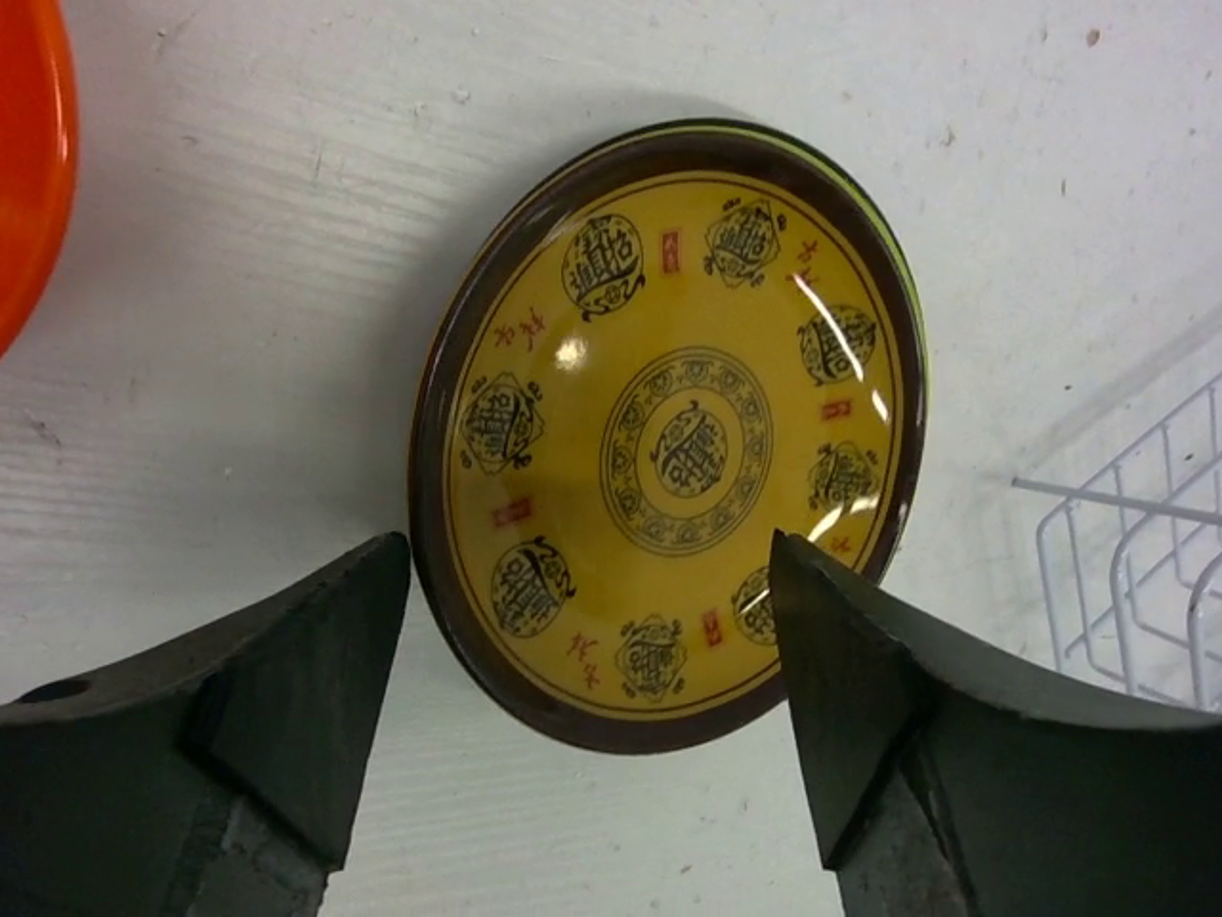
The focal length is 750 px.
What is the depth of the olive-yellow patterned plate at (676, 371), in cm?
17.6
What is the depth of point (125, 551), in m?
0.156
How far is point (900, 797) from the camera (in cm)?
8.4
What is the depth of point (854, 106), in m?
0.208
